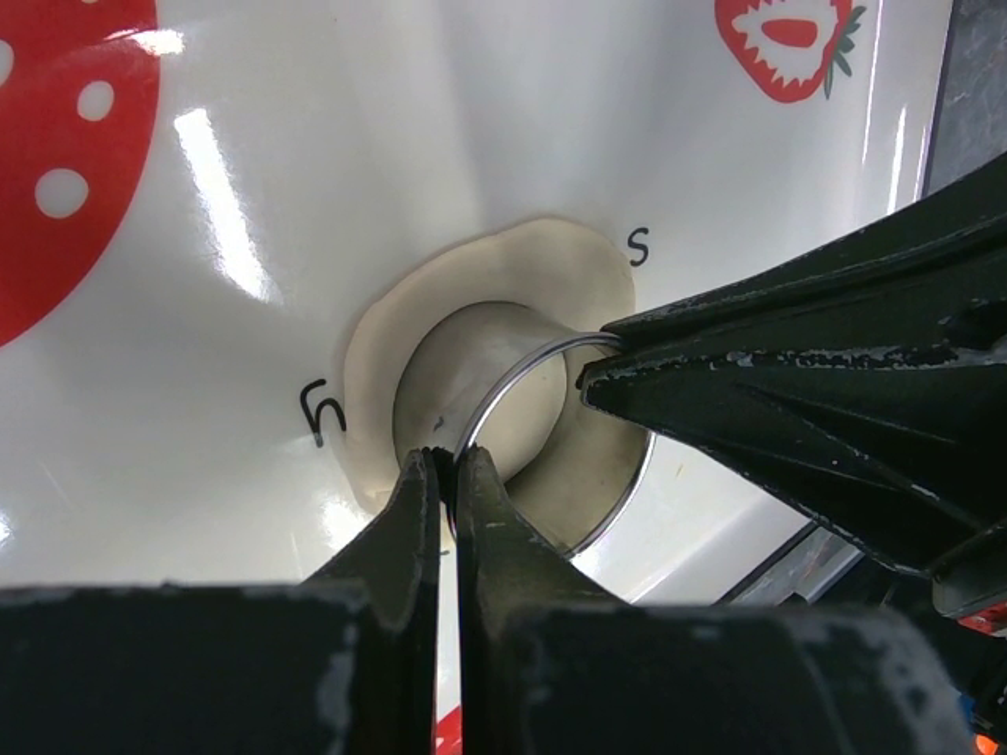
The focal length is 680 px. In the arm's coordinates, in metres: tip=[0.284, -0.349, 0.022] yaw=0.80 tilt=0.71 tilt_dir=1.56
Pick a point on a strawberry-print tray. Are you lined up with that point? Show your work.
Strawberry-print tray: at (118, 189)
Going straight down, the gripper lands at: (421, 438)
Gap right in the picture ≈ -0.054 m
Gap up in the picture ≈ 0.061 m
Picture right, in the arm's axes = (cos(yaw), sin(yaw)) = (cos(0.80), sin(0.80)) = (0.697, 0.717)
Picture up, in the arm's axes = (-sin(yaw), cos(yaw)) = (-0.717, 0.697)
Move = gap right · picture right + gap up · picture up = -0.054 · (0.697, 0.717) + 0.061 · (-0.717, 0.697) = (-0.081, 0.004) m
Target = tip + move = (0.284, -0.349) + (-0.081, 0.004) = (0.203, -0.345) m
Distance to move = √((-0.081)² + 0.004²) = 0.081 m
Lined up (within 0.02 m)? 0.081 ≥ 0.02, so no
